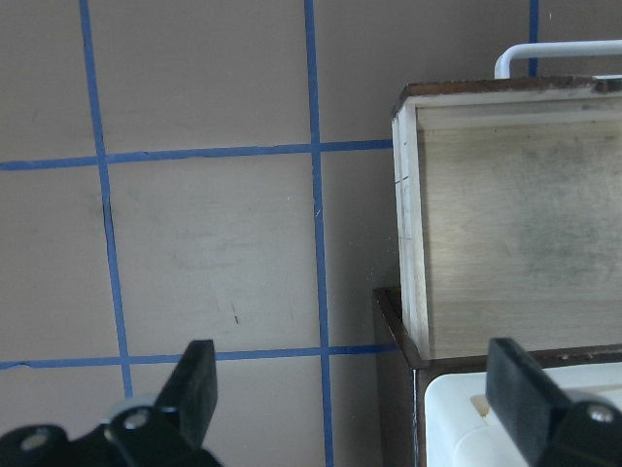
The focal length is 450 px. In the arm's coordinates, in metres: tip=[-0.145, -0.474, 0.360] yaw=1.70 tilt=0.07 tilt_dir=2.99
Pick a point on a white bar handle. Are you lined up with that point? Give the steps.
White bar handle: at (590, 48)
Where the gripper would land: (330, 222)
Error right in the picture ≈ 0.206 m
Error up in the picture ≈ 0.153 m
Picture right, in the arm's axes = (cos(yaw), sin(yaw)) = (cos(1.70), sin(1.70)) = (-0.129, 0.992)
Picture up, in the arm's axes = (-sin(yaw), cos(yaw)) = (-0.992, -0.129)
Move = error right · picture right + error up · picture up = 0.206 · (-0.129, 0.992) + 0.153 · (-0.992, -0.129) = (-0.178, 0.185) m
Target = tip + move = (-0.145, -0.474) + (-0.178, 0.185) = (-0.323, -0.289) m
Length of the move = √((-0.178)² + 0.185²) = 0.257 m
Lined up (within 0.02 m)? 0.257 ≥ 0.02, so no
